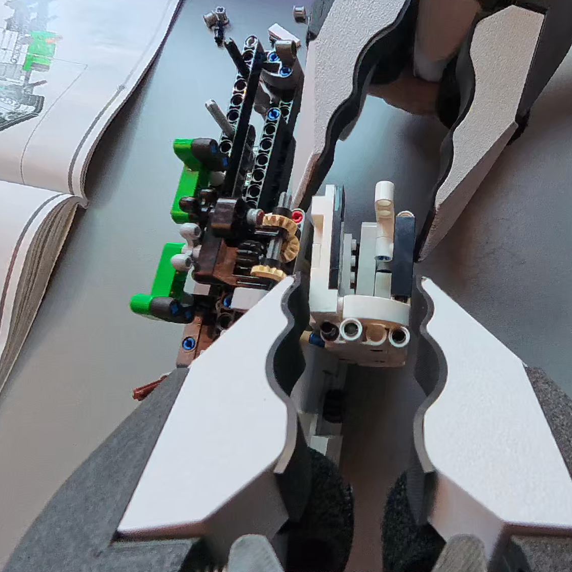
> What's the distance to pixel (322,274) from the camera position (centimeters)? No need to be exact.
14 centimetres
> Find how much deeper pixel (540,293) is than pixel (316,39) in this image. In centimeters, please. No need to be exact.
4 centimetres
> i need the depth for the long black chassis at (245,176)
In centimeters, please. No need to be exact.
20 centimetres
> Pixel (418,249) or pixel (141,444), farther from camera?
pixel (418,249)
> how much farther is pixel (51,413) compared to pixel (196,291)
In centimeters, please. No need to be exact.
7 centimetres
